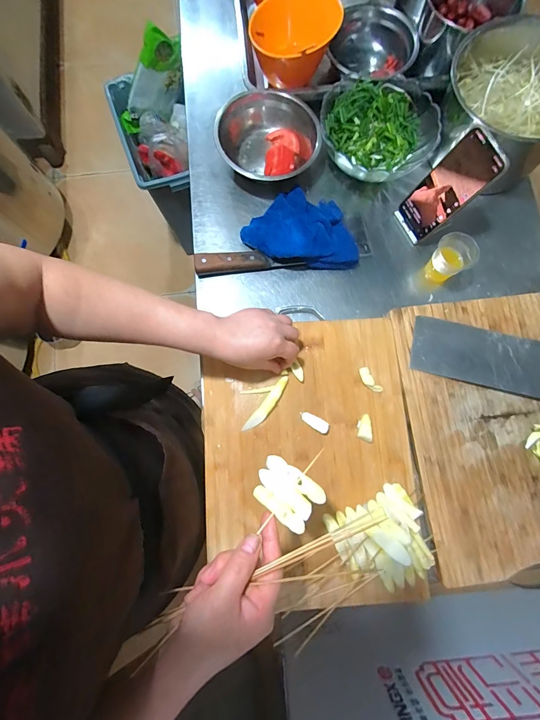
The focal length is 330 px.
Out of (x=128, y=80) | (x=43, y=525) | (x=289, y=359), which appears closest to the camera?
(x=43, y=525)

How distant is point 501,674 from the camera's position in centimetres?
81.2

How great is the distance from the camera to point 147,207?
140.2cm

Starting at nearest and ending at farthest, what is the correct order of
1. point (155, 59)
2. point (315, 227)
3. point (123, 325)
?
point (123, 325), point (315, 227), point (155, 59)

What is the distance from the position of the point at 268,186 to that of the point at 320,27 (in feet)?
0.819

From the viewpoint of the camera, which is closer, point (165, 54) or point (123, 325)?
point (123, 325)

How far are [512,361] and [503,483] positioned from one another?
0.180 meters

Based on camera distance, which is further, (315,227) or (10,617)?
(315,227)

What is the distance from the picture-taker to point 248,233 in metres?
0.542

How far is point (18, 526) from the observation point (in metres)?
0.179

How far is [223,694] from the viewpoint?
112.9 centimetres

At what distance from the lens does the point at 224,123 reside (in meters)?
0.559

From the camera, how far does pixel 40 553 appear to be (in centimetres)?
18.7

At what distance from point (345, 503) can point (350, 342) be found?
229 millimetres

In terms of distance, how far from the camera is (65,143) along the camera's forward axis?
5.129 ft

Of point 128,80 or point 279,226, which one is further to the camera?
point 128,80

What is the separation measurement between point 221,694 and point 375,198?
156.8cm

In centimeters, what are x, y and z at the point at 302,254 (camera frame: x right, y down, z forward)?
(5.1, -16.5, 51.9)

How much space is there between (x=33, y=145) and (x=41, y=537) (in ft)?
5.980

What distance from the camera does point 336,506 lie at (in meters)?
0.456

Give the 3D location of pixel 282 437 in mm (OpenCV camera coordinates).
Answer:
(18, 111, 479)

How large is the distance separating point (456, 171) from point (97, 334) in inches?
21.54

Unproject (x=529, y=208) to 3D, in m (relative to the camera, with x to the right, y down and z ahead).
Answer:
(0.468, -0.273, 0.598)
